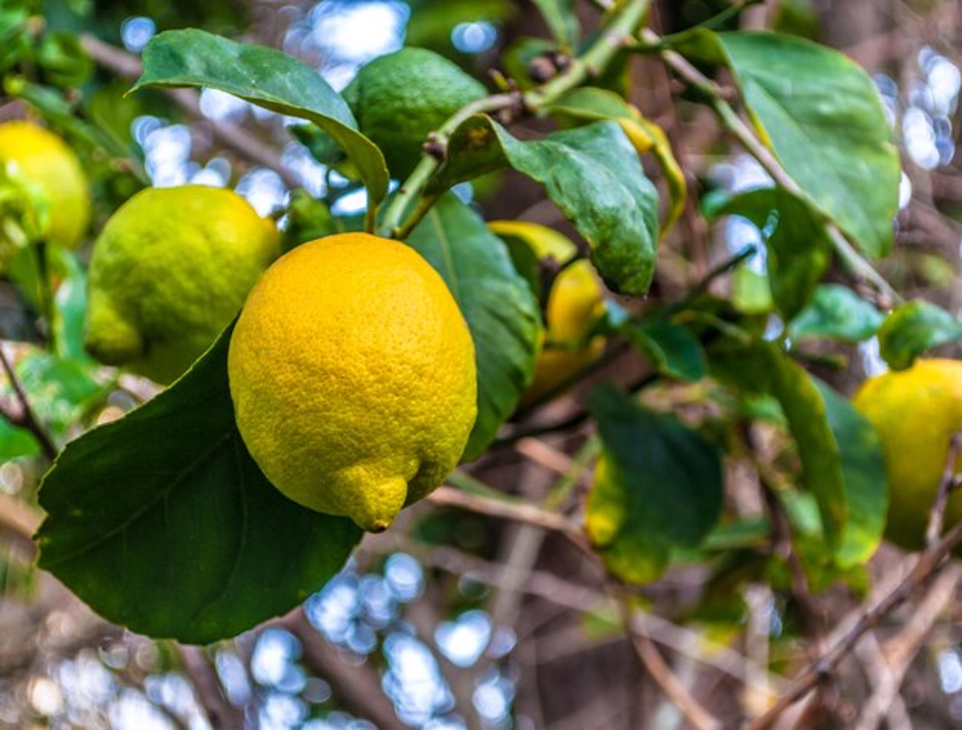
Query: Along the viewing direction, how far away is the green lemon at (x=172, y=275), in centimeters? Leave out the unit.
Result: 54.3
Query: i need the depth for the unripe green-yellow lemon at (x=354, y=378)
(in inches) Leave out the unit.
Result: 18.2
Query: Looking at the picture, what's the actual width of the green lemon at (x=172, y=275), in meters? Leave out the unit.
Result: 0.068
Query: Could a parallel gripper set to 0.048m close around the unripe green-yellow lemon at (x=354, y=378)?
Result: no
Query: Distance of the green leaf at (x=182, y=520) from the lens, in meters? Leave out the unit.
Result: 0.548
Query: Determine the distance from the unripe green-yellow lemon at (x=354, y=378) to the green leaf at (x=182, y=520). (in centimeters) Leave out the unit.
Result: 11.5
